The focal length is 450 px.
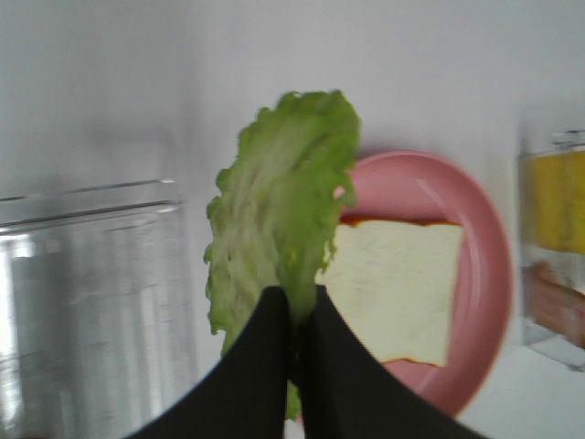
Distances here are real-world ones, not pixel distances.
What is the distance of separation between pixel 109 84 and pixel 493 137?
31.0 cm

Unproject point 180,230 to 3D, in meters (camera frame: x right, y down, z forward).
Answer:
(-0.069, 0.020, 0.281)

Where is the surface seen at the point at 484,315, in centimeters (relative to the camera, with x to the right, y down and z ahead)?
(15.5, 9.3, 36.3)

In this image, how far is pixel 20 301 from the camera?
245 millimetres

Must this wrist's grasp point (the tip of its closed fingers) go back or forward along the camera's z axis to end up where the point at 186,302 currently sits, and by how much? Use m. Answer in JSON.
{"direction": "forward", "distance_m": 0.162}

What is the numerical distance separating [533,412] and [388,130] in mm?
297

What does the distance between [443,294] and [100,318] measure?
0.236m

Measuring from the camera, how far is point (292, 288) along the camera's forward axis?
10.6cm

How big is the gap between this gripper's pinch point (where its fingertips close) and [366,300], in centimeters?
19.9

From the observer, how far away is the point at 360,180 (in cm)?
32.5

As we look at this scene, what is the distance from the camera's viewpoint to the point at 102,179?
0.263m

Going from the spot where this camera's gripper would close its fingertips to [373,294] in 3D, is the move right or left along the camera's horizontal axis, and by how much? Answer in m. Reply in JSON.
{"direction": "right", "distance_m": 0.057}

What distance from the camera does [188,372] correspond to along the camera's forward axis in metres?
0.282

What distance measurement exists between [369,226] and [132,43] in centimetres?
19.0

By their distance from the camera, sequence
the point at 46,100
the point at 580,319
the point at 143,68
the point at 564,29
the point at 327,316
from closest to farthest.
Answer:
1. the point at 327,316
2. the point at 46,100
3. the point at 143,68
4. the point at 580,319
5. the point at 564,29

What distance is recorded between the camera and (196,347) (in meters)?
0.285

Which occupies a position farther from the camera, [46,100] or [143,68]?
[143,68]

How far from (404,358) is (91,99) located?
0.267m

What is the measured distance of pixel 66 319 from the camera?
25.3 centimetres

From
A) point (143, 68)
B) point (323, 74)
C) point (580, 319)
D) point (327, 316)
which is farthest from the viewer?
point (580, 319)

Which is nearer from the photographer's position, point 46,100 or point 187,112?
point 46,100

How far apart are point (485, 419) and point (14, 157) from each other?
40.8 cm

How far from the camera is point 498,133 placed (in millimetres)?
397

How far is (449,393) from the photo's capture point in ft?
1.139

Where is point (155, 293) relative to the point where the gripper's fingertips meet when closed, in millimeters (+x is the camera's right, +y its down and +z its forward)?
(-81, 25, 153)

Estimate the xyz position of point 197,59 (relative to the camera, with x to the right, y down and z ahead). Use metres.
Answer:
(-0.059, -0.089, 0.287)
